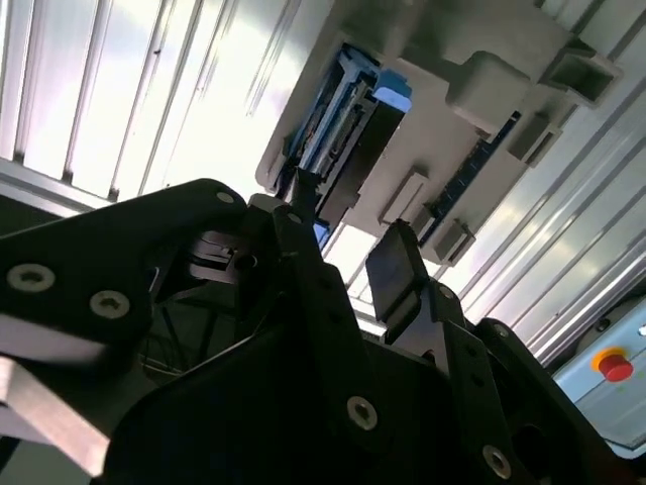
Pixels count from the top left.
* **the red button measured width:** 2.9 cm
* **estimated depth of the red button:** 41.5 cm
